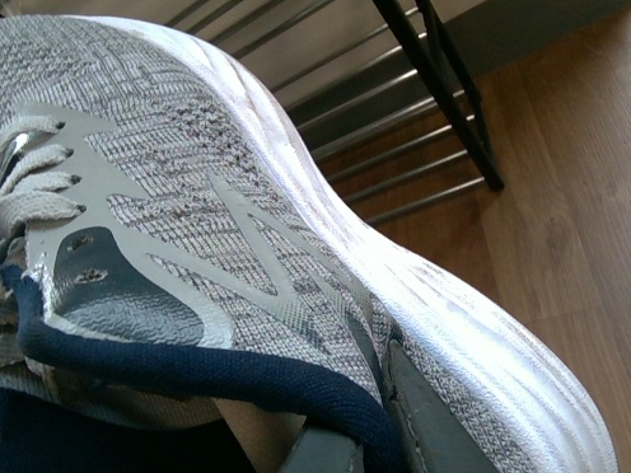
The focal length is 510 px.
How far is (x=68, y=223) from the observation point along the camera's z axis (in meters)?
0.099

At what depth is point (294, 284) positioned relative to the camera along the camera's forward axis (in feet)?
0.288

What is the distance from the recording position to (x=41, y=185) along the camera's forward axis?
0.361 ft

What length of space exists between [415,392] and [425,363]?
0.032 meters

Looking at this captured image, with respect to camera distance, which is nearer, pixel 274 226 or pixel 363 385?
pixel 363 385

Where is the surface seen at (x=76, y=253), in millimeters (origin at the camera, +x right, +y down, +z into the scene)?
(-42, 3, 90)

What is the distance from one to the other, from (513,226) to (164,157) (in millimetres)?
591

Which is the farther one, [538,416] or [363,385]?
[538,416]

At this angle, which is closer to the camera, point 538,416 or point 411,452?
point 411,452

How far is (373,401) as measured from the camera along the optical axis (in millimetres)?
73

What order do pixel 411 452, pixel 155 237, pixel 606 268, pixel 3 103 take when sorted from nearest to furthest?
pixel 411 452, pixel 155 237, pixel 3 103, pixel 606 268

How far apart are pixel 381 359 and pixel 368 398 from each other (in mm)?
16

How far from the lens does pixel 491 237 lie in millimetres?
647

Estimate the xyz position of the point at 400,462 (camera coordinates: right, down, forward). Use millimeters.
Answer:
(12, 33, 72)

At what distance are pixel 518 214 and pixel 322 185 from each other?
54.5 centimetres

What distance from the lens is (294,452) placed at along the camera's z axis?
66 mm

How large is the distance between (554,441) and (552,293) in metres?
0.524

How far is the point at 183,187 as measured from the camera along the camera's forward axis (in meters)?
0.111

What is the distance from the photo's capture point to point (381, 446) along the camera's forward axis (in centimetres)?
7.0

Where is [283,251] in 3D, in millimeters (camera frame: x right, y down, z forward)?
(-6, 3, 97)

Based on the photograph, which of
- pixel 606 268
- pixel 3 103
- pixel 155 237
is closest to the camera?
pixel 155 237

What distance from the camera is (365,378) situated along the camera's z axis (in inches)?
3.14
